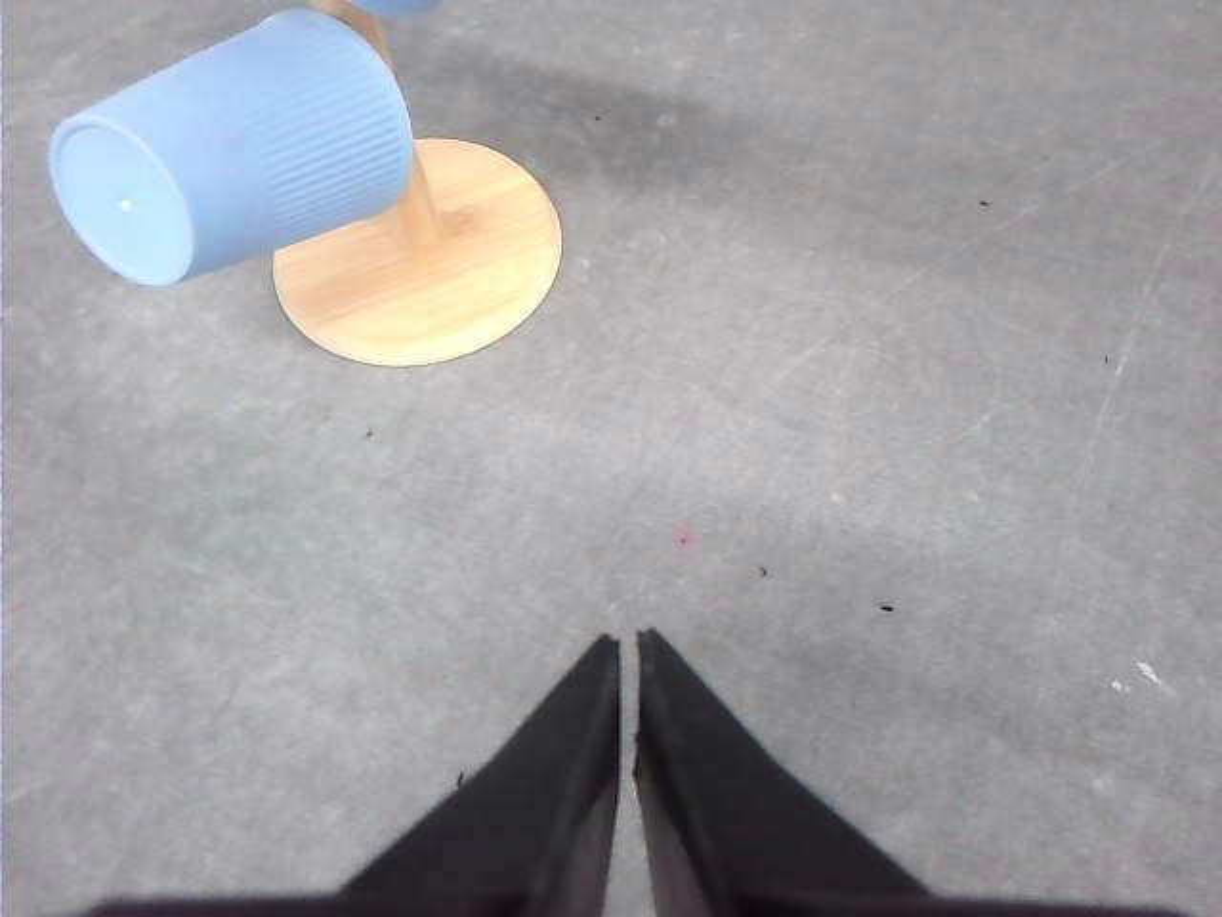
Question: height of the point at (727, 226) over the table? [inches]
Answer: roughly 0.0 inches

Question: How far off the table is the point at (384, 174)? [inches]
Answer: roughly 4.4 inches

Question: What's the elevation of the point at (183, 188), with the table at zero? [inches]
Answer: roughly 6.3 inches

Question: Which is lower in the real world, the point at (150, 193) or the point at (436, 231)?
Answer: the point at (436, 231)

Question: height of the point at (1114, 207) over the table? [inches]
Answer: roughly 0.0 inches

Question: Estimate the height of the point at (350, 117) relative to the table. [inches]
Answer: roughly 5.5 inches

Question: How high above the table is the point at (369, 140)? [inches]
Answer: roughly 5.1 inches

